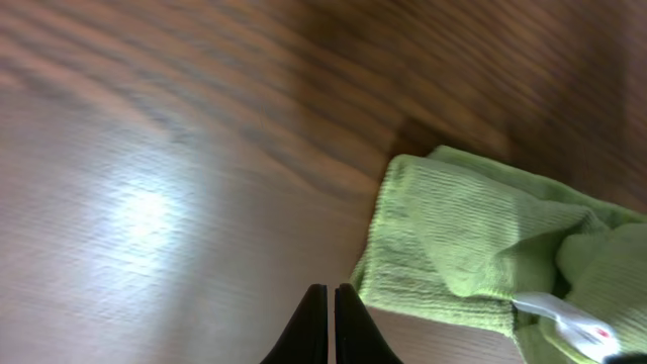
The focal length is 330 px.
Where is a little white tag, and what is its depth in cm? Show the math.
Position in the image: (582, 330)
Edge pixels: (560, 334), (577, 308)
Size in pixels = sqrt((577 - 560)^2 + (334 - 308)^2) = 31 px
Actual size ≈ 1.4 cm
Distance = focal length * actual size / size in pixels = 330 * 1.4 / 31 = 14.9 cm
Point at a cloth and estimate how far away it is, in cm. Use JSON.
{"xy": [486, 234], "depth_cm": 17.5}
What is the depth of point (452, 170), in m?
0.172
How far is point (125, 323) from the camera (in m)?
0.186
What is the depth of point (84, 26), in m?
0.137
